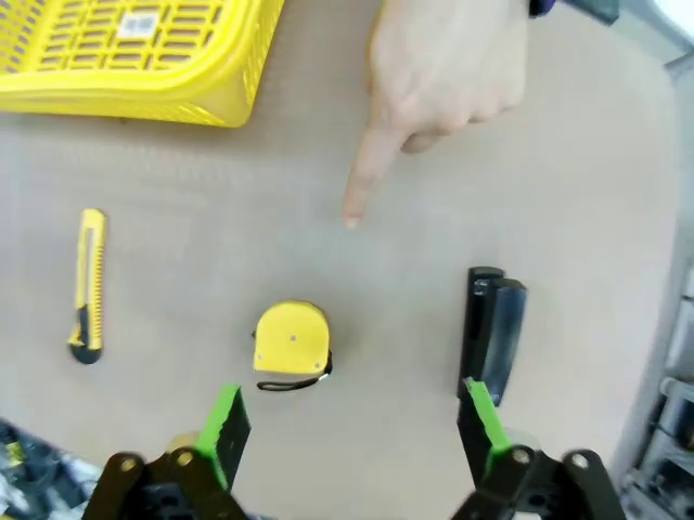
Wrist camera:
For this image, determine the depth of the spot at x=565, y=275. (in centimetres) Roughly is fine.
34
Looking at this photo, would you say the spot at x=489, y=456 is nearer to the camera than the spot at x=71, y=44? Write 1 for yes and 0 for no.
1
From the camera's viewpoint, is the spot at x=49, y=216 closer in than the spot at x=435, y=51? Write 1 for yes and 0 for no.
0
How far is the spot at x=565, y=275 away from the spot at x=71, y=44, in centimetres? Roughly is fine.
55
